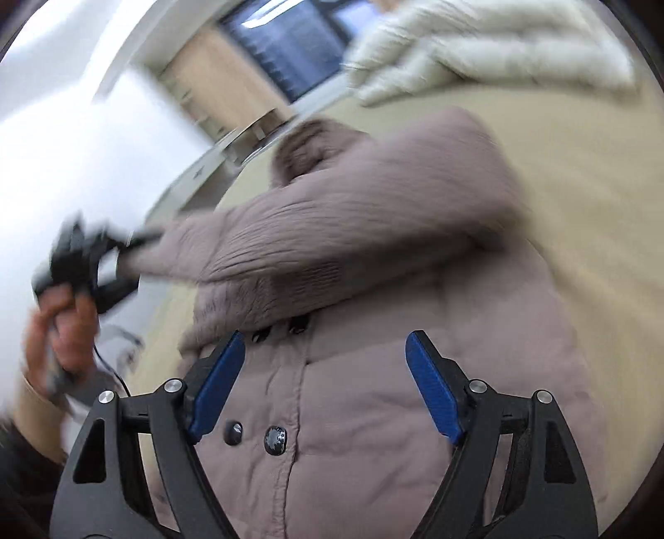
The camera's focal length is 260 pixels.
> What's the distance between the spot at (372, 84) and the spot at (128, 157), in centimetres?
235.6 centimetres
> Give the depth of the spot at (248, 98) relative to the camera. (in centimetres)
235.7 centimetres
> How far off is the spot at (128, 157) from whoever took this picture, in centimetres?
168.0 centimetres
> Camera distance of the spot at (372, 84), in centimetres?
68.6 centimetres
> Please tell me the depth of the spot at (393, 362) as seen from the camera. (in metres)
0.159 metres
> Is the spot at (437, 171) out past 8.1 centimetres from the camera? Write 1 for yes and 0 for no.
1
